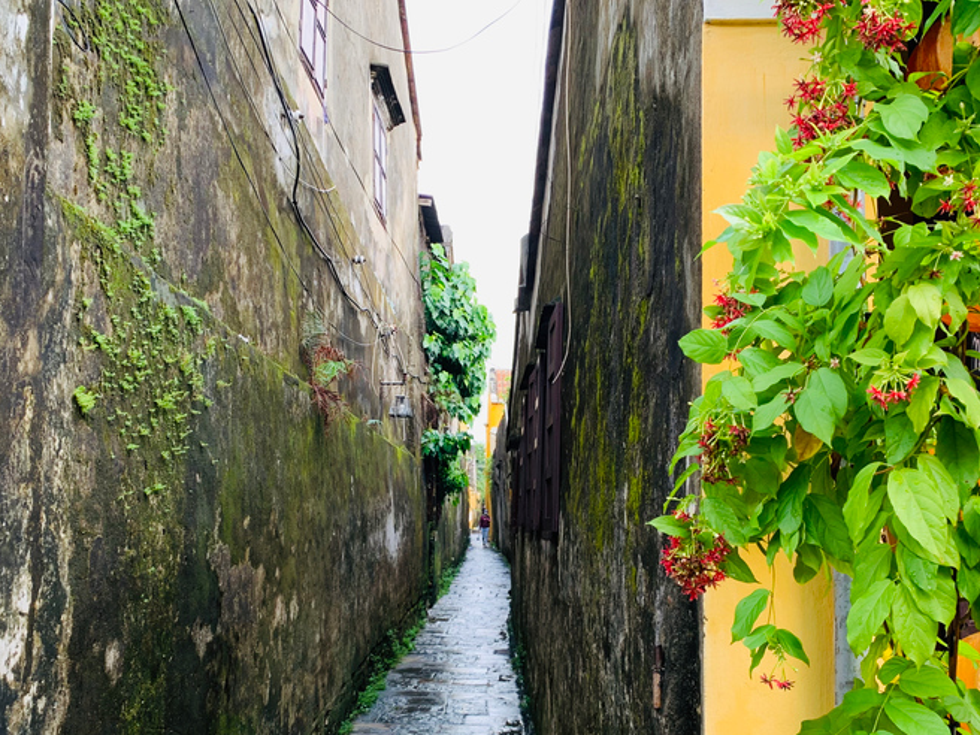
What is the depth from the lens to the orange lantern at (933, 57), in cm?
164.1
